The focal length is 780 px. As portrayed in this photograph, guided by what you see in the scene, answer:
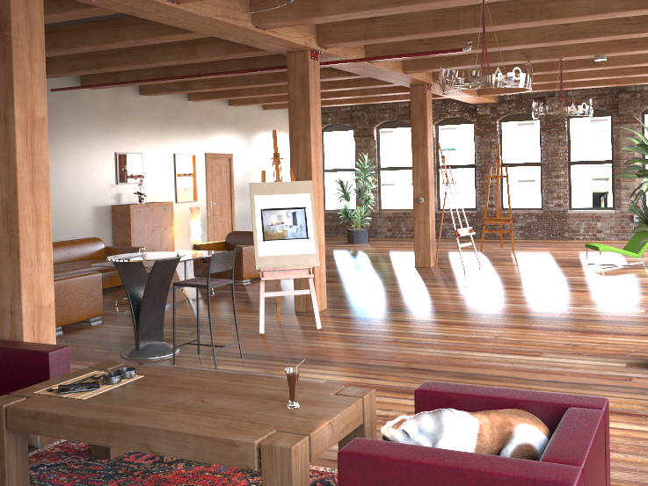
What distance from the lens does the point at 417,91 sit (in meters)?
13.0

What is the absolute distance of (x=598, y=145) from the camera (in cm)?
1658

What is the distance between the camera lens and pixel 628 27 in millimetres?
8804

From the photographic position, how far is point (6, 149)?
5141 mm

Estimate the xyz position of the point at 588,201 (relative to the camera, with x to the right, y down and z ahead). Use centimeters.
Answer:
(567, -89, 1675)

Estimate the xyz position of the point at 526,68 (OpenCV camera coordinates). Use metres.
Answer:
(1.70, -1.47, 6.50)

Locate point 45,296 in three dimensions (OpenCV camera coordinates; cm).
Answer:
(-192, 37, 538)

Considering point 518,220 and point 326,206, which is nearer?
point 518,220

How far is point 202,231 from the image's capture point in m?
15.5

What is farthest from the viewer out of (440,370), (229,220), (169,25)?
(229,220)

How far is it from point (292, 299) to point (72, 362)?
12.2ft

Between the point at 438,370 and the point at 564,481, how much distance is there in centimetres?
383

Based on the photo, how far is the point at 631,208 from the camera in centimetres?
634

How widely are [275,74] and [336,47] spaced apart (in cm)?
355

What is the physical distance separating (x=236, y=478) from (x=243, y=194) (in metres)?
12.9

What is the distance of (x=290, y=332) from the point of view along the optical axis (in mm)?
8143

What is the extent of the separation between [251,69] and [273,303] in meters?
3.10

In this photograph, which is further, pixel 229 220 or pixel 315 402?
pixel 229 220

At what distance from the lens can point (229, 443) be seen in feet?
10.8

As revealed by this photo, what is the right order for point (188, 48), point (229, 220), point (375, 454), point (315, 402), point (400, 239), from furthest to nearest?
point (400, 239) → point (229, 220) → point (188, 48) → point (315, 402) → point (375, 454)

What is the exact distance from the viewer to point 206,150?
1559 centimetres

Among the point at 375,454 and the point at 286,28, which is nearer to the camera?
the point at 375,454

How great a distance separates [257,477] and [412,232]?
14385mm
